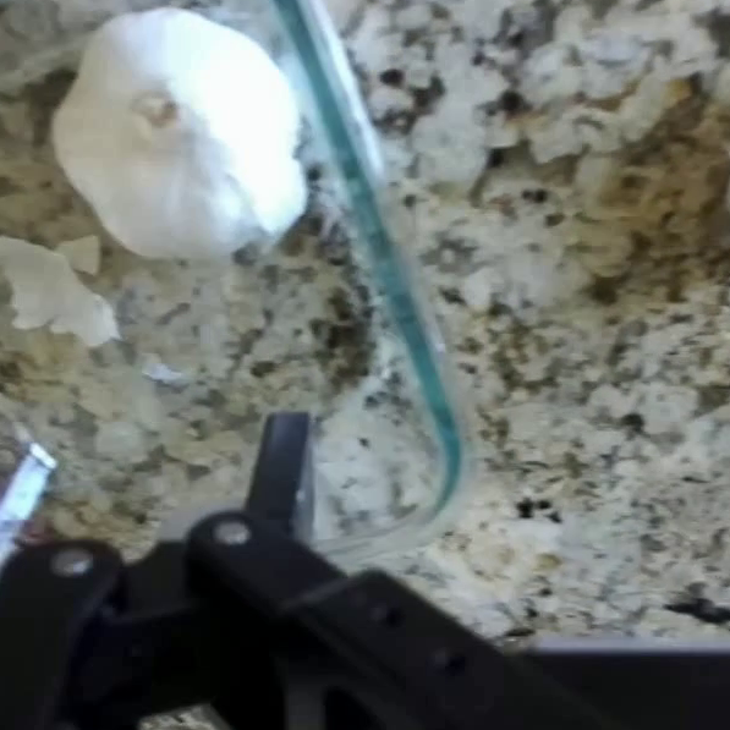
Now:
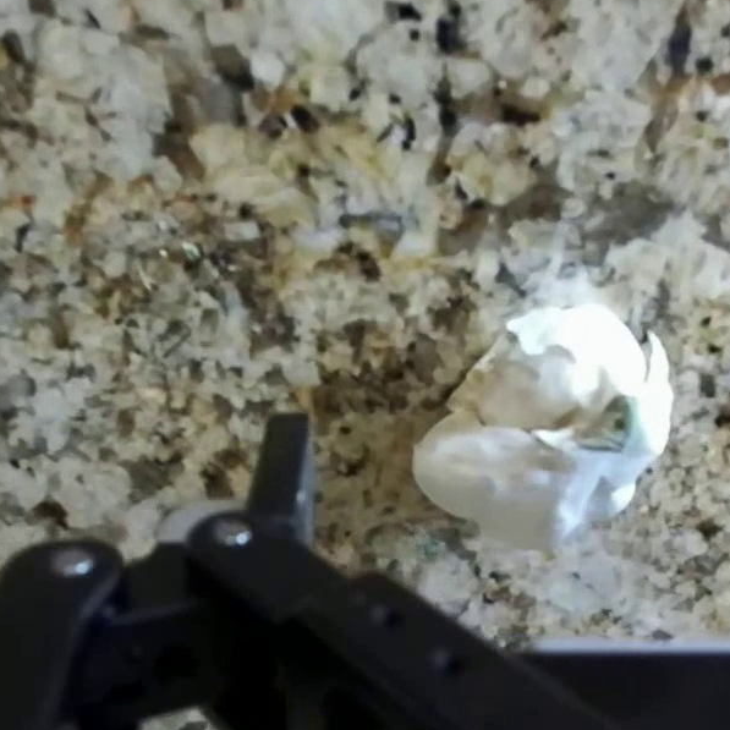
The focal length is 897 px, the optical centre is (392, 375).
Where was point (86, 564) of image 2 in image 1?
on the gripper
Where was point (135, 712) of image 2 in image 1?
on the gripper
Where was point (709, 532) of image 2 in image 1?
out of view
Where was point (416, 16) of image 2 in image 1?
out of view
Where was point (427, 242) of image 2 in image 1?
out of view
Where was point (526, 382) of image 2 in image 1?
out of view
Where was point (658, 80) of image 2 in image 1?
out of view
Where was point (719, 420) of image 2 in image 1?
out of view
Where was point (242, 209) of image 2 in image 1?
out of view
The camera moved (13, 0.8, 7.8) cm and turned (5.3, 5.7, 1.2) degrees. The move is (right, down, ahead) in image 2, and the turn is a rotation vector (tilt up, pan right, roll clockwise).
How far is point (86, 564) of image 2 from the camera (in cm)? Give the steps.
In image 1: it moves with the camera, so can't triangulate
Depth by eye: about 10.6 cm
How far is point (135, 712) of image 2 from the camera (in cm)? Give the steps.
In image 1: it moves with the camera, so can't triangulate
Depth by eye: about 11.3 cm
